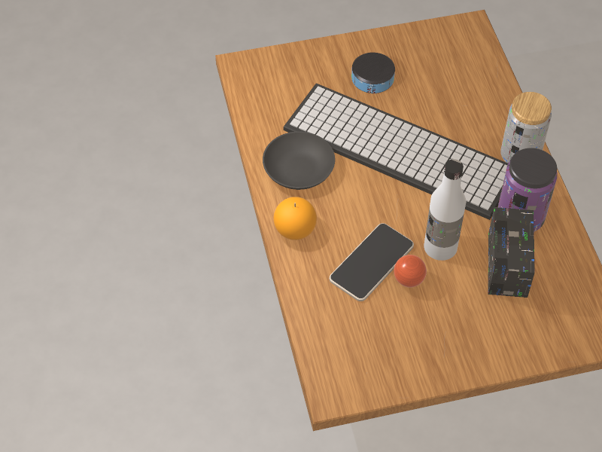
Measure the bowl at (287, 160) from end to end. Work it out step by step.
Physical span ≈ 13.3 cm
Opposite edges: (262, 160), (334, 160)
Span in pixels = 334 − 262 = 72 px
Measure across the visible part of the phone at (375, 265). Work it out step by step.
Physical span ≈ 7.7 cm
Opposite edges: (356, 247), (386, 276)
Span in pixels = √((386 − 356)² + (276 − 247)²) = 42 px
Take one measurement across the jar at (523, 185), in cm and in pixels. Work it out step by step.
Physical span ≈ 8.4 cm
Opposite edges: (504, 180), (551, 194)
Span in pixels = √((551 − 504)² + (194 − 180)²) = 49 px
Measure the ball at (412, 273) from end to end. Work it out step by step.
Physical span ≈ 5.4 cm
Opposite edges: (398, 259), (421, 282)
Span in pixels = √((421 − 398)² + (282 − 259)²) = 33 px
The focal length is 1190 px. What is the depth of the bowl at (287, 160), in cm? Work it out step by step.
Depth = focal length × physical span / span in pixels = 1190 × 13.3 / 72 = 219.8 cm
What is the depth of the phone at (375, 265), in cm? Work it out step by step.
Depth = focal length × physical span / span in pixels = 1190 × 7.7 / 42 = 218.2 cm
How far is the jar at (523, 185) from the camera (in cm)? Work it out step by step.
Depth = focal length × physical span / span in pixels = 1190 × 8.4 / 49 = 204.0 cm
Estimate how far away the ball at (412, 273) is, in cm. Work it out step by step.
Depth = focal length × physical span / span in pixels = 1190 × 5.4 / 33 = 194.7 cm
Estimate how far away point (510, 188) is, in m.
2.076
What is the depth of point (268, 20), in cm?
341.0
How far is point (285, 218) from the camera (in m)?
2.099
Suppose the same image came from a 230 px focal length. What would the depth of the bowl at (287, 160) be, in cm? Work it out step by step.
Depth = focal length × physical span / span in pixels = 230 × 13.3 / 72 = 42.5 cm
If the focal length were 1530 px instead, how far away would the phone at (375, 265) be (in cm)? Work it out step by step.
Depth = focal length × physical span / span in pixels = 1530 × 7.7 / 42 = 280.5 cm
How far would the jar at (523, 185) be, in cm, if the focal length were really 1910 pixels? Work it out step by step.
Depth = focal length × physical span / span in pixels = 1910 × 8.4 / 49 = 327.4 cm
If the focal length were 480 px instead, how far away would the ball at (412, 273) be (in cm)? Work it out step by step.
Depth = focal length × physical span / span in pixels = 480 × 5.4 / 33 = 78.5 cm
